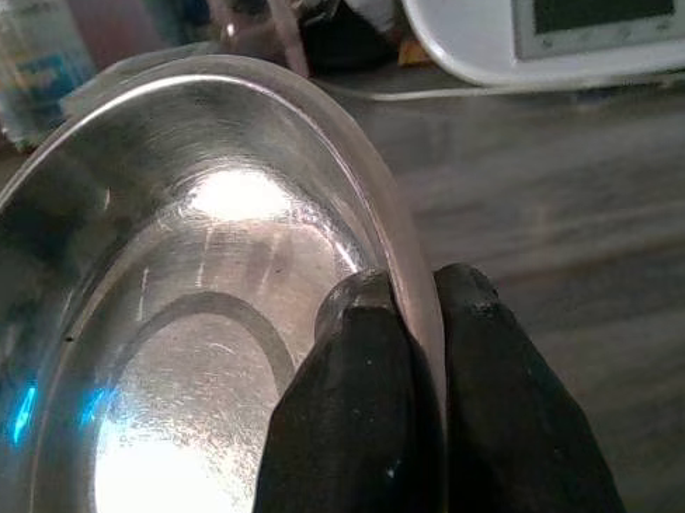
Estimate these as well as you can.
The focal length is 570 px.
Operator: So how far is the surface at column 51, row 429 from the surface at column 529, row 42? Give it in centimeters. Leave out the unit.
Robot: 32.4
Operator: Depth reading at the surface at column 11, row 502? Give it in centimeters. Leave out the unit.
Robot: 15.3
Operator: Which is the far one, the surface at column 27, row 282 or the surface at column 529, row 42?
Robot: surface at column 529, row 42
Operator: Work out which of the surface at column 51, row 429 and the surface at column 640, row 80 is closer to the camera.
Robot: surface at column 51, row 429
Operator: From where this photo was taken, how far away is the surface at column 162, row 318? Give it in centimeters. Leave out the unit.
Robot: 15.3
